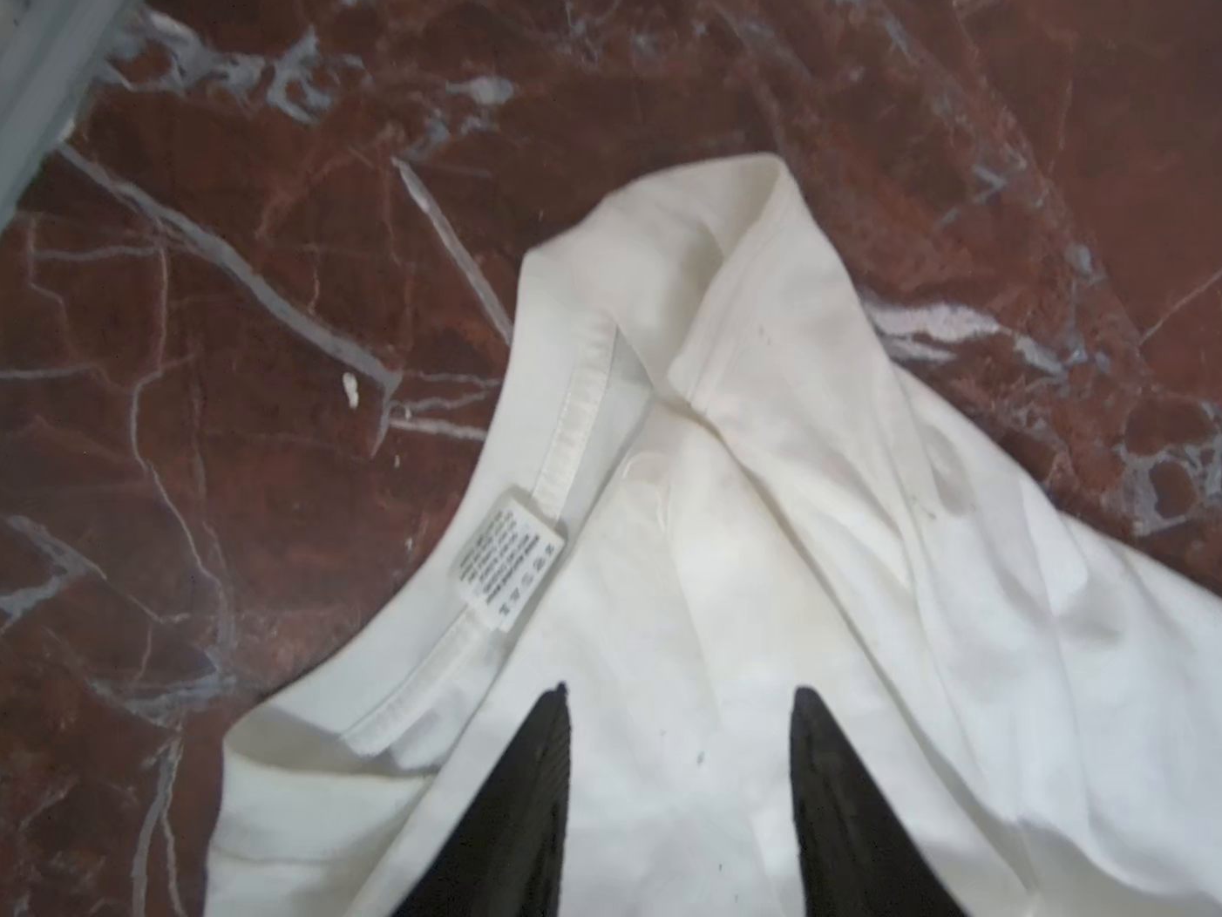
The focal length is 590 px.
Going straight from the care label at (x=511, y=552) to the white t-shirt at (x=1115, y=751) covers 206 mm.
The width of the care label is 32 mm.
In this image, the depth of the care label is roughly 175 mm.
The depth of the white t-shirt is 194 mm.
